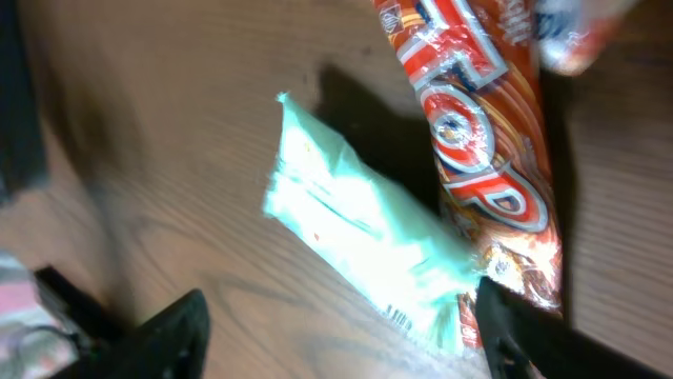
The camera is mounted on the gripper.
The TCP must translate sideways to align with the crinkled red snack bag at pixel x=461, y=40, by 0.04m to the right.
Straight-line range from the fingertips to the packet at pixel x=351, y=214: 0.05m.
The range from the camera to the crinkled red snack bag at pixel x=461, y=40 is 0.11m.
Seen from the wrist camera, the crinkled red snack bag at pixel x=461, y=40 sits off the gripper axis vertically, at 0.07m up.
